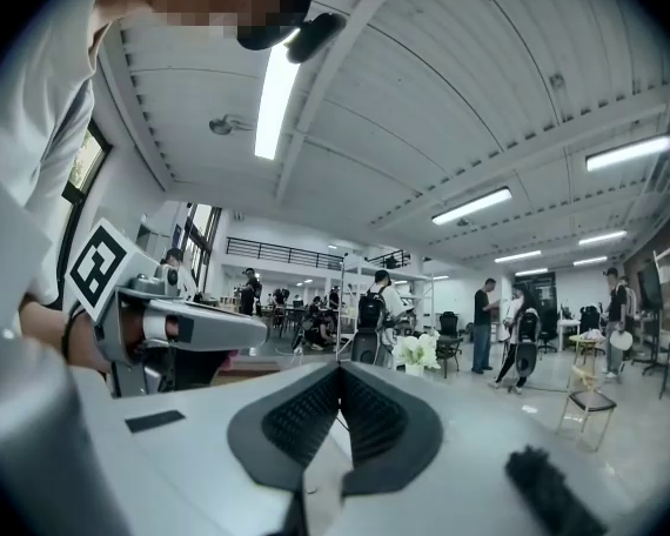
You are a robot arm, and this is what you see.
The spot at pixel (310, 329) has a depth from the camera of 3.60 metres.
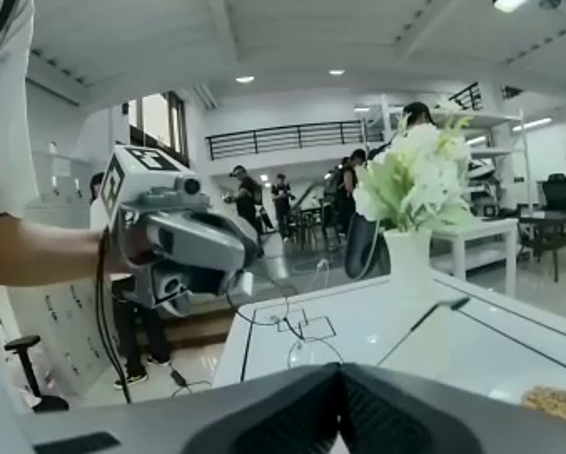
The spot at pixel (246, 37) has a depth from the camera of 2.43 metres.
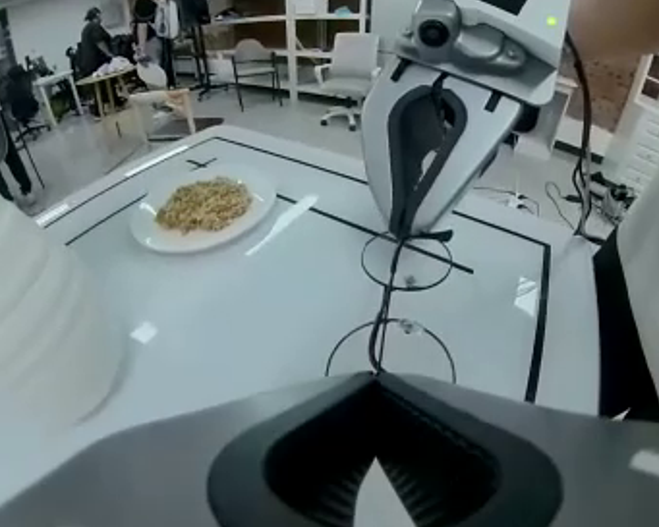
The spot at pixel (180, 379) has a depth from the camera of 0.18 metres.
